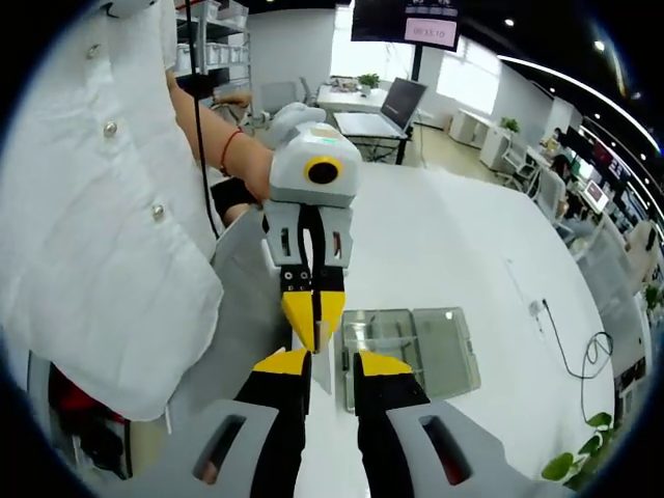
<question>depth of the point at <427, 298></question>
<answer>415 millimeters.</answer>
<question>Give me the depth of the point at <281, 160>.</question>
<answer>154 millimeters.</answer>
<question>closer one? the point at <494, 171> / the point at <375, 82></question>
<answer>The point at <375, 82>.</answer>
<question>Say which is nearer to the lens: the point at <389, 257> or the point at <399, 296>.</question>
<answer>The point at <399, 296>.</answer>
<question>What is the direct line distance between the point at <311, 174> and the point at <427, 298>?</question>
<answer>365 millimeters.</answer>
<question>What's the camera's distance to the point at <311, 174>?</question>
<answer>159 millimeters.</answer>
